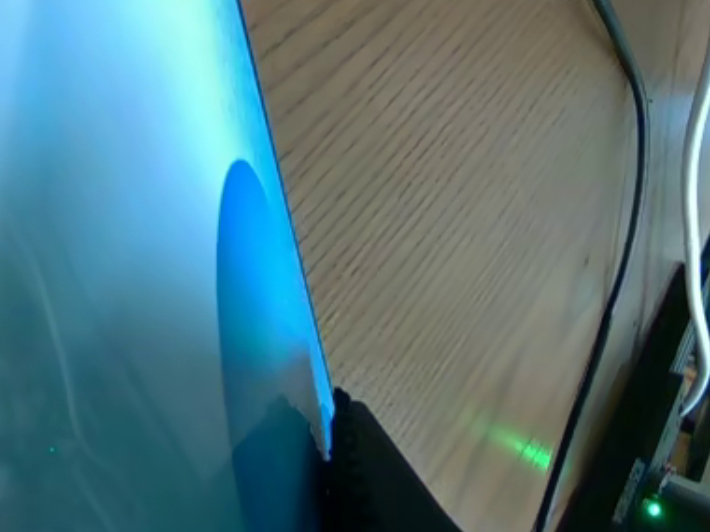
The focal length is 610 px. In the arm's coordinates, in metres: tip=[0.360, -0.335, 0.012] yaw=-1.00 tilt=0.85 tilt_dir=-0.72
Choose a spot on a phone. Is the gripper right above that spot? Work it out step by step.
Phone: pixel (8, 342)
Spot straight below the gripper: (238, 414)
Error right in the picture ~ -0.034 m
Error up in the picture ~ 0.023 m
Picture right, in the arm's axes = (cos(yaw), sin(yaw)) = (cos(-1.00), sin(-1.00)) = (0.540, -0.841)
Picture up, in the arm's axes = (-sin(yaw), cos(yaw)) = (0.841, 0.540)
Move = error right * picture right + error up * picture up = -0.034 * (0.540, -0.841) + 0.023 * (0.841, 0.540) = (0.001, 0.041) m
Goal = tip + move = (0.360, -0.335) + (0.001, 0.041) = (0.361, -0.294) m
Distance to move = sqrt(0.001**2 + 0.041**2) = 0.041 m
Lined up (within 0.02 m)? 0.041 >= 0.02, so no
